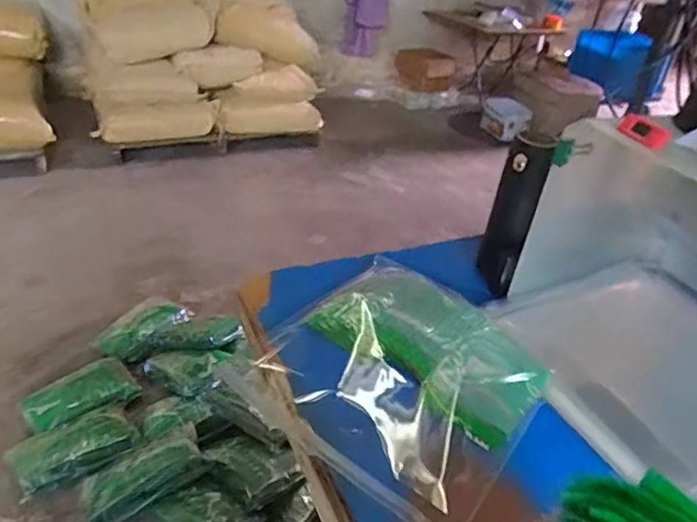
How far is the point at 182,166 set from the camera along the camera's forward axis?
261.7cm

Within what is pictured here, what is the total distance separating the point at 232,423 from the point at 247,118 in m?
1.595

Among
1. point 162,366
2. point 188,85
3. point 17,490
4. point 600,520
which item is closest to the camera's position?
point 600,520

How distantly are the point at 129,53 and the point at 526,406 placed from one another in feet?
7.548

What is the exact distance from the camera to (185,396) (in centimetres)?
143.8

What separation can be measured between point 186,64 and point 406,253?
186.7 centimetres

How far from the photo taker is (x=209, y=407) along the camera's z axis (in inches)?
56.34

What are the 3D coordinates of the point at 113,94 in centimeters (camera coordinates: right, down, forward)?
(-99.2, -70.4, 231.7)

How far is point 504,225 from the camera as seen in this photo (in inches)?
30.26

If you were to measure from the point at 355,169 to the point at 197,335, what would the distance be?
1305 millimetres

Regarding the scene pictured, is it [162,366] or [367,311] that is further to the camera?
[162,366]

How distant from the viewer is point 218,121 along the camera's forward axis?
251.5 cm

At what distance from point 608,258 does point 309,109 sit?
2059 millimetres

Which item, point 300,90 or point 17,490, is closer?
point 17,490

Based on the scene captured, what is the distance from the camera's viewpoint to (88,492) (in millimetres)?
1244

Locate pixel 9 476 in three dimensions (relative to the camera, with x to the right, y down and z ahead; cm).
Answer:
(-77.8, 49.5, 126.1)

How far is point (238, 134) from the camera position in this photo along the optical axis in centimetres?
262.7

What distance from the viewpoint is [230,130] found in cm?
259.0

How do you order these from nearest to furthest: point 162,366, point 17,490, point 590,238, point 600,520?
point 600,520 → point 590,238 → point 17,490 → point 162,366

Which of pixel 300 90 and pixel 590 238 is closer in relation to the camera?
pixel 590 238

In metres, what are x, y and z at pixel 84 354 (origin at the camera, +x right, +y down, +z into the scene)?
(-0.779, 0.276, 1.622)

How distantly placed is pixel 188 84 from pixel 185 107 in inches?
4.22

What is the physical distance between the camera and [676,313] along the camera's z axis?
86.6 centimetres
